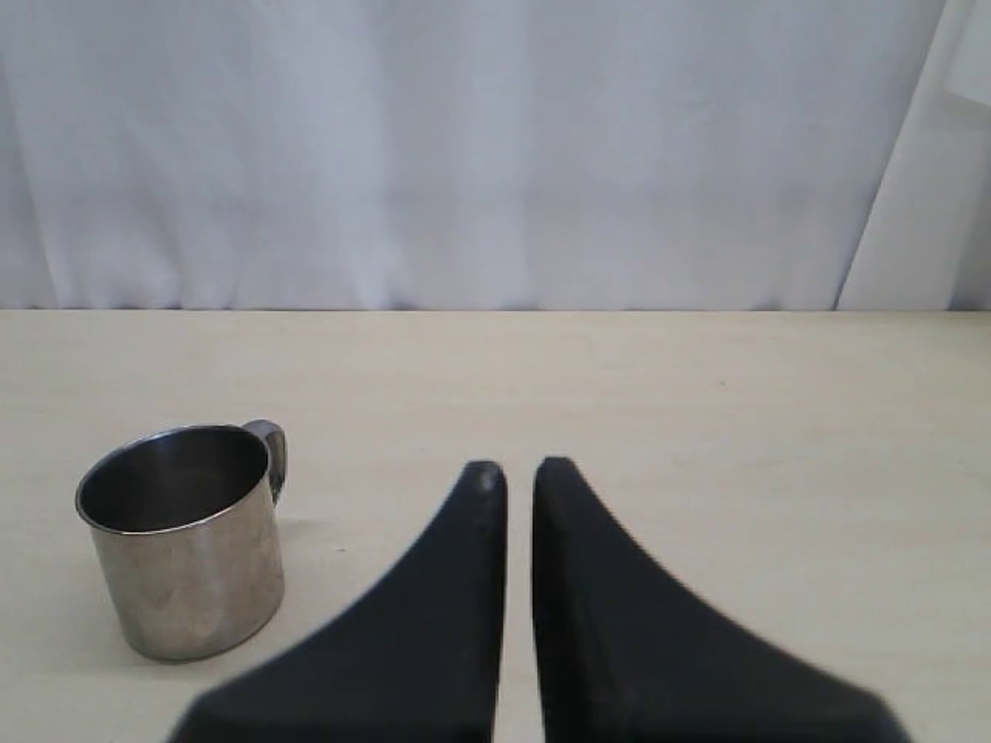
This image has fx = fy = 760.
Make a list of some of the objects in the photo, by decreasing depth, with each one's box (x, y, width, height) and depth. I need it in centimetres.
white curtain: [0, 0, 943, 308], 65.4 cm
metal mug: [76, 421, 210, 240], 40.5 cm

